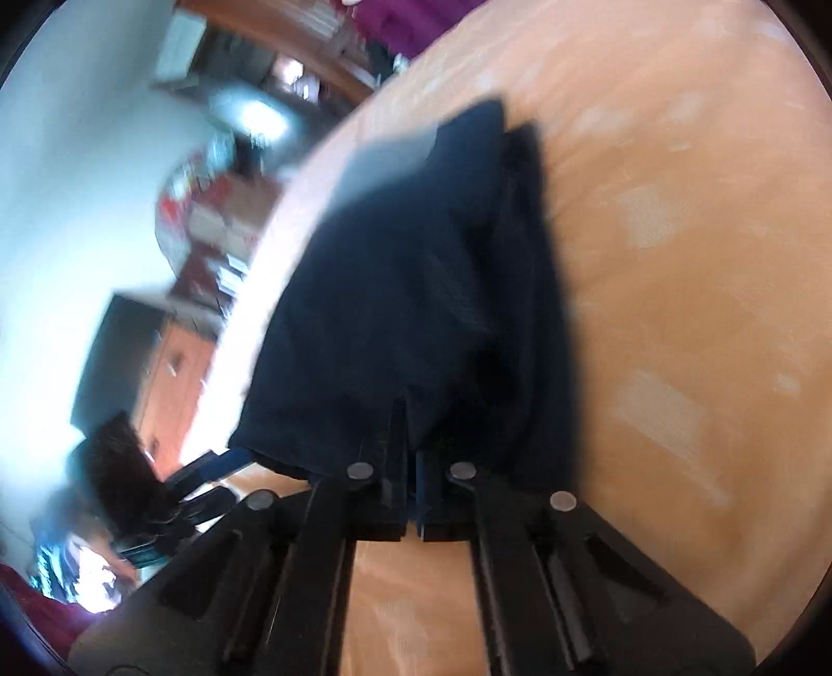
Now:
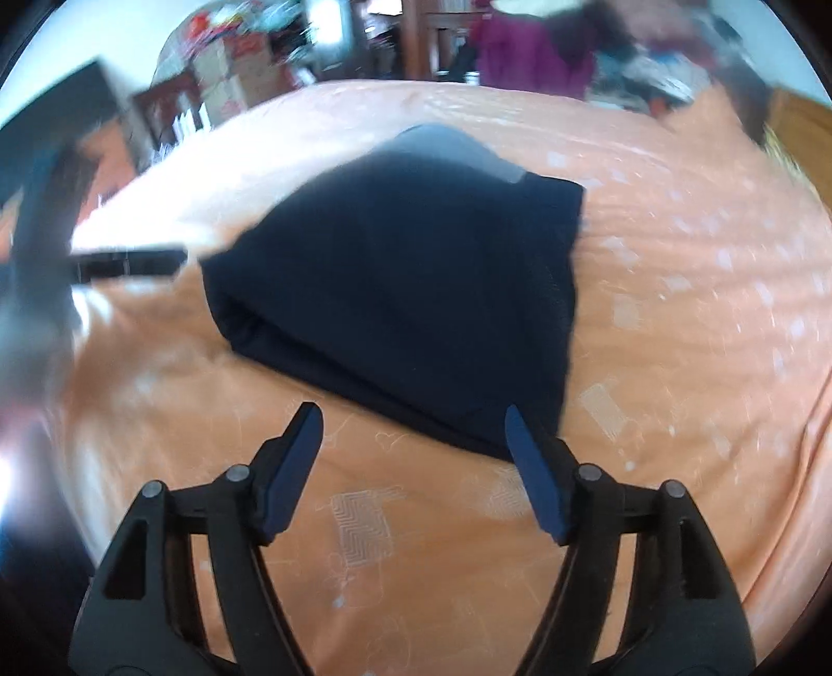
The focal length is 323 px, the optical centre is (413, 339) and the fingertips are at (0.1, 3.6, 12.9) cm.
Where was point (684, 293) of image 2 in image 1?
[702, 114]
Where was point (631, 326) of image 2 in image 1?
[660, 233]
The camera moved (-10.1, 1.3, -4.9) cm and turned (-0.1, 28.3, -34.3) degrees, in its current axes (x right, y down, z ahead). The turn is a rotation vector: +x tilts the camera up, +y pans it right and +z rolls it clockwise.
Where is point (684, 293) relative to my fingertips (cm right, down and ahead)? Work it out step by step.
Match in image 1: (702, 114)
Lens distortion: too large to triangulate
Estimated depth ≈ 21.2 cm
Right of the camera ≈ 24.4 cm
Down from the camera ≈ -4.1 cm
From the fingertips = (right, down, depth) - fingertips = (24.4, -4.1, 21.2) - (0.1, 3.6, 12.9) = (24.3, -7.7, 8.3) cm
Between the fingers? no
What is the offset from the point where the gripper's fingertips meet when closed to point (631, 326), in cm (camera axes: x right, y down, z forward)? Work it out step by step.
Match in image 1: (660, 233)
Lens distortion: large, but it has little effect on this depth
Without the rotation = (660, 233) rotated by (0.1, -28.3, 34.3) degrees = (484, 339)
Disparity in x = 484 - 631 = -147 px
Pixels from centre = 484 - 413 = 71 px
Depth = (focal length · move right - pixels from centre · move ahead) / disparity = (323 · (-10.1) - 71 · (-4.9)) / (-147) = (-3262.3 - (-347.9)) / (-147) = -2914.4 / (-147) = 19.8 cm
Right of the camera ≈ 15.9 cm
Down from the camera ≈ -0.9 cm
From the fingertips = (right, down, depth) - fingertips = (15.9, -0.9, 19.8) - (0.1, 3.6, 12.9) = (15.8, -4.5, 6.9) cm
Between the fingers? no
